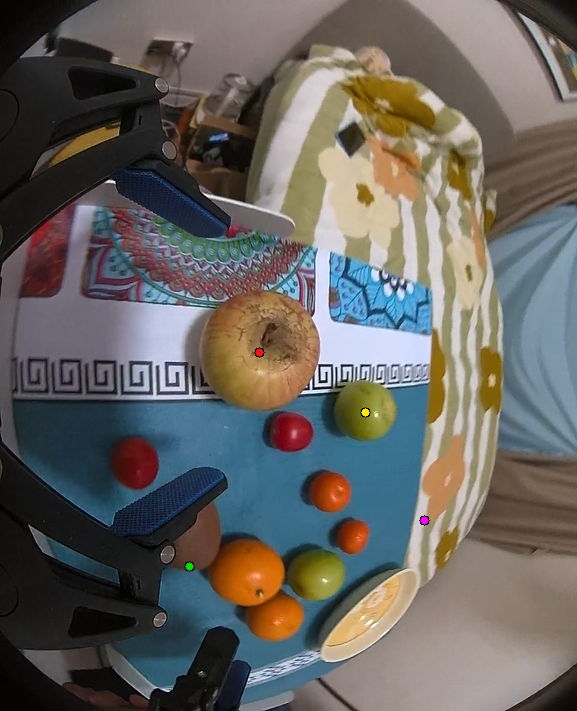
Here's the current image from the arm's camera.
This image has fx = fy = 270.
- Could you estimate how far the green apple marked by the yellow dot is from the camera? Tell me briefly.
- The depth is 20.7 centimeters.
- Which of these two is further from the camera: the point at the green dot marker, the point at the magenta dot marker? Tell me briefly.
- The point at the magenta dot marker, it's more distant.
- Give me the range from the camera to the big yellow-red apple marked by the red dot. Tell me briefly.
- Estimated at 14.1 centimeters.
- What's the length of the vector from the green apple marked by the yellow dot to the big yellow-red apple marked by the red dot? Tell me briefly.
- About 10.7 centimeters, straight-line.
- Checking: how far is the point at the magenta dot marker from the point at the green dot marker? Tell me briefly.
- It comes to 80.1 centimeters.
